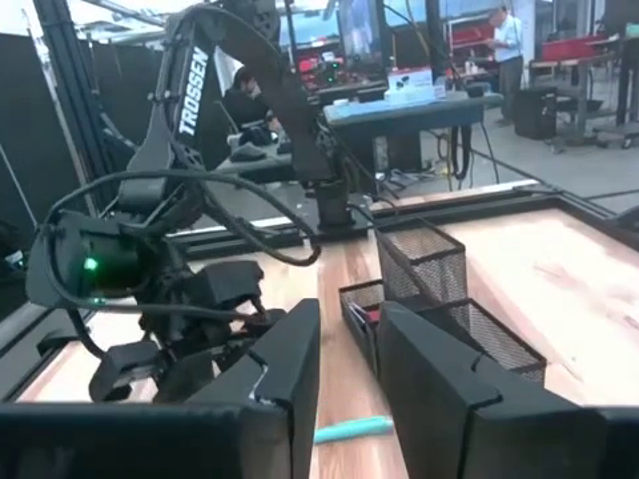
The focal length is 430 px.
the spot at pixel (0, 248) farther than the spot at pixel (573, 298) by: 0.258 m
camera-to-spot at pixel (583, 55) distance: 4.066 m
more distant of the spot at pixel (591, 355) / the spot at pixel (594, 147): the spot at pixel (594, 147)
closest between the spot at pixel (467, 422) and the spot at pixel (49, 119): the spot at pixel (467, 422)
